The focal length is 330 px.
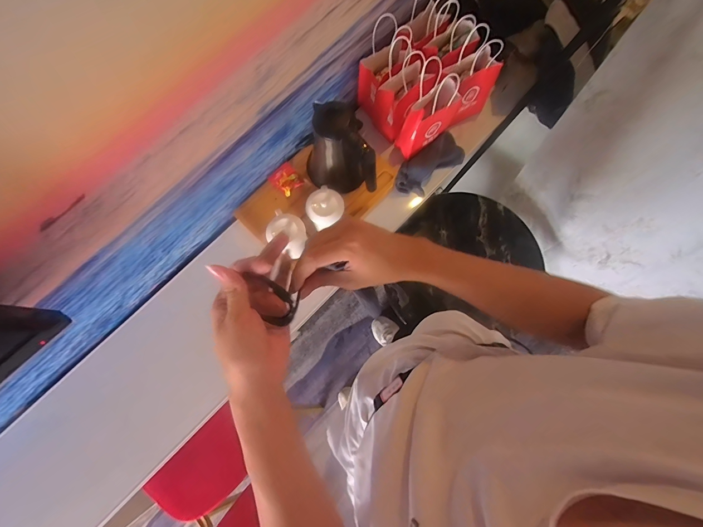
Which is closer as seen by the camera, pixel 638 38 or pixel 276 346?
pixel 276 346

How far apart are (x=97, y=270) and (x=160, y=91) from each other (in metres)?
0.34

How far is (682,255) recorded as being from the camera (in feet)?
2.61

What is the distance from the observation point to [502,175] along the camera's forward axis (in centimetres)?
120.4

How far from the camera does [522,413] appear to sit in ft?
0.90

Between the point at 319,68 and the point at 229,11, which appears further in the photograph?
the point at 319,68

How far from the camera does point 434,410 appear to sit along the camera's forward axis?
1.147 ft

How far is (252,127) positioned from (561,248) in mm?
922

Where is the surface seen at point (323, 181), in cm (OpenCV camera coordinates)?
(-6.6, -19.6, 78.4)

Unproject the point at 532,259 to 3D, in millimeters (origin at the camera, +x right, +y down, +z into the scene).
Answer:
(535, -11, 973)

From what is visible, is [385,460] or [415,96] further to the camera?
[415,96]

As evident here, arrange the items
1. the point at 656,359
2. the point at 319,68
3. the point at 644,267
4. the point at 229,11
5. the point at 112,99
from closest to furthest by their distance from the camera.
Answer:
1. the point at 656,359
2. the point at 112,99
3. the point at 229,11
4. the point at 319,68
5. the point at 644,267

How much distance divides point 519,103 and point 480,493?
36.80 inches

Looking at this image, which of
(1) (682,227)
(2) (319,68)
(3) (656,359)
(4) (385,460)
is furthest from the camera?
(1) (682,227)

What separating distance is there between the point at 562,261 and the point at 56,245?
123.4cm

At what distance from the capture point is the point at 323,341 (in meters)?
1.40

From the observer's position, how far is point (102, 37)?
432 millimetres

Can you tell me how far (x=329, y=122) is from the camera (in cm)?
63.5

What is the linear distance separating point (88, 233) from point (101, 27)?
298mm

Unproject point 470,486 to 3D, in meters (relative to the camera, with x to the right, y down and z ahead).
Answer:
(0.091, 0.169, 0.250)

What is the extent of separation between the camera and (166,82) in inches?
19.65

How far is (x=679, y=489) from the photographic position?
17.3 centimetres

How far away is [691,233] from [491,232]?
1.399ft
